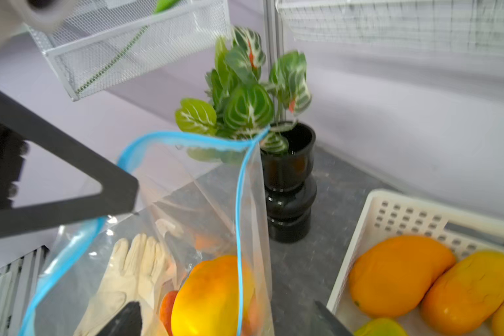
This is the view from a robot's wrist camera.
Measured along the approach axis, the fingertips are short of the white perforated basket at (395, 214) by 0.222 meters.
Relative to the end effector, the white perforated basket at (395, 214) falls on the right.
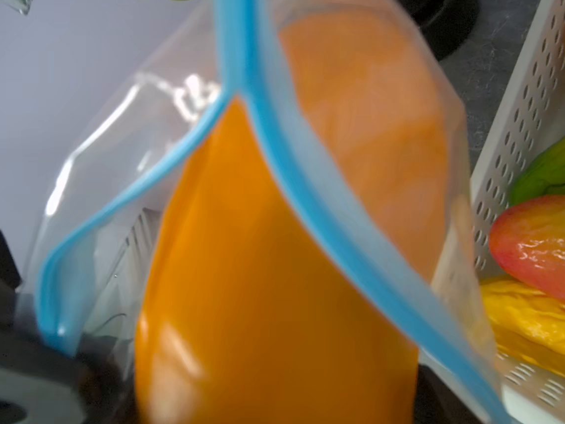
Measured along the approach axis, the fingertips are short of the white perforated basket at (535, 115) by 0.169 meters.
Relative to the end effector, the white perforated basket at (535, 115) falls on the right.
